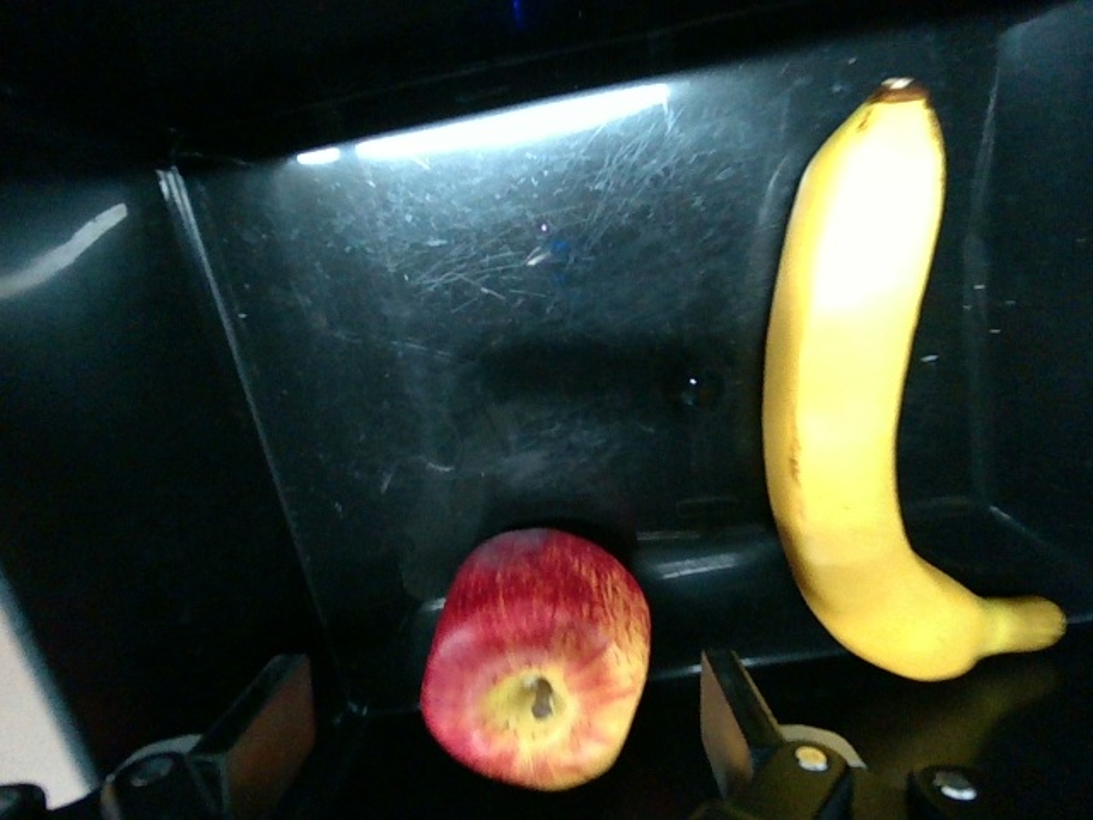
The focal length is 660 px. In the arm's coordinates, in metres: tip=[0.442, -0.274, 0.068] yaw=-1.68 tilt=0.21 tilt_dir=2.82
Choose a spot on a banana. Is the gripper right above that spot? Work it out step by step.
Banana: pixel (851, 374)
Where the gripper would land: (516, 629)
Error right in the image: about 0.092 m
Error up in the image: about 0.064 m
Image right, in the arm's axes = (cos(yaw), sin(yaw)) = (cos(-1.68), sin(-1.68)) = (-0.109, -0.994)
Image up, in the arm's axes = (-sin(yaw), cos(yaw)) = (0.994, -0.109)
Move = error right * image right + error up * image up = 0.092 * (-0.109, -0.994) + 0.064 * (0.994, -0.109) = (0.054, -0.098) m
Goal = tip + move = (0.442, -0.274) + (0.054, -0.098) = (0.496, -0.372) m
Length of the move = sqrt(0.054^2 + (-0.098)^2) = 0.112 m
Lined up (within 0.02 m)? 0.112 >= 0.02, so no
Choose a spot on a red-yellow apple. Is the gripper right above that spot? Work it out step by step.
Red-yellow apple: pixel (538, 680)
Where the gripper would land: (516, 629)
Error right in the image: about 0.006 m
Error up in the image: about -0.015 m
Image right, in the arm's axes = (cos(yaw), sin(yaw)) = (cos(-1.68), sin(-1.68)) = (-0.109, -0.994)
Image up, in the arm's axes = (-sin(yaw), cos(yaw)) = (0.994, -0.109)
Move = error right * image right + error up * image up = 0.006 * (-0.109, -0.994) + (-0.015) * (0.994, -0.109) = (-0.016, -0.004) m
Goal = tip + move = (0.442, -0.274) + (-0.016, -0.004) = (0.426, -0.278) m
Length of the move = sqrt((-0.016)^2 + (-0.004)^2) = 0.016 m
Lined up (within 0.02 m)? 0.016 < 0.02, so yes
